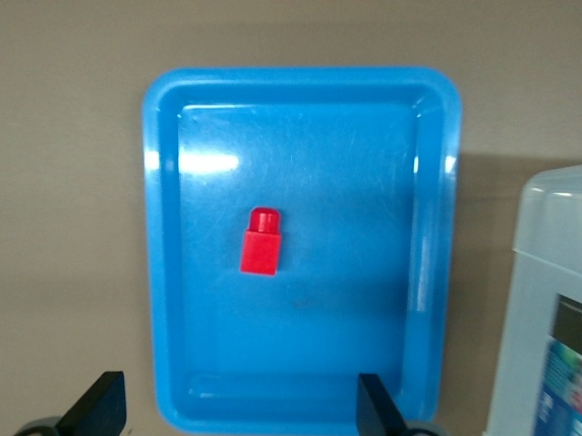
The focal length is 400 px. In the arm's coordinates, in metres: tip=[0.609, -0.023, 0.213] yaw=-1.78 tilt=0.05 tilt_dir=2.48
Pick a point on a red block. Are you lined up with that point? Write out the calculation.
Red block: at (260, 249)
Spot straight below the gripper: (259, 285)
Gap right in the image: about 0.003 m
Gap up in the image: about 0.037 m
Image right, in the arm's axes = (cos(yaw), sin(yaw)) = (cos(-1.78), sin(-1.78)) = (-0.208, -0.978)
Image up, in the arm's axes = (-sin(yaw), cos(yaw)) = (0.978, -0.208)
Move = gap right * image right + gap up * image up = 0.003 * (-0.208, -0.978) + 0.037 * (0.978, -0.208) = (0.036, -0.011) m
Target = tip + move = (0.609, -0.023) + (0.036, -0.011) = (0.645, -0.034) m
Length of the move = sqrt(0.036^2 + (-0.011)^2) = 0.038 m
Lined up (within 0.02 m)? 0.038 >= 0.02, so no
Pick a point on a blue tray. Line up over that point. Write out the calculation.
Blue tray: at (347, 149)
Spot straight below the gripper: (259, 285)
Gap right in the image: about 0.080 m
Gap up in the image: about 0.122 m
Image right, in the arm's axes = (cos(yaw), sin(yaw)) = (cos(-1.78), sin(-1.78)) = (-0.208, -0.978)
Image up, in the arm's axes = (-sin(yaw), cos(yaw)) = (0.978, -0.208)
Move = gap right * image right + gap up * image up = 0.080 * (-0.208, -0.978) + 0.122 * (0.978, -0.208) = (0.103, -0.104) m
Target = tip + move = (0.609, -0.023) + (0.103, -0.104) = (0.712, -0.127) m
Length of the move = sqrt(0.103^2 + (-0.104)^2) = 0.146 m
Lined up already (within 0.02 m)? 0.146 >= 0.02, so no
